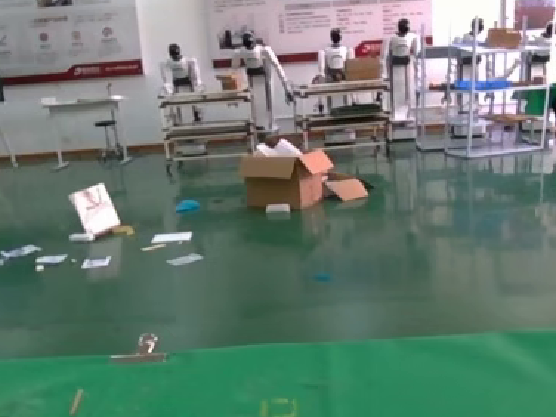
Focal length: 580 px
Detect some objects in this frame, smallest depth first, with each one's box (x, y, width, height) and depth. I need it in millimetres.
- small cardboard scrap: [70, 183, 51, 54], 3879 mm
- open brown cardboard box: [240, 149, 93, 59], 4084 mm
- white humanoid robot: [232, 31, 61, 101], 6405 mm
- white humanoid robot: [160, 43, 44, 81], 6439 mm
- white humanoid robot: [382, 18, 38, 105], 6480 mm
- white humanoid robot: [318, 28, 37, 84], 6481 mm
- white standing desk: [41, 95, 91, 75], 6484 mm

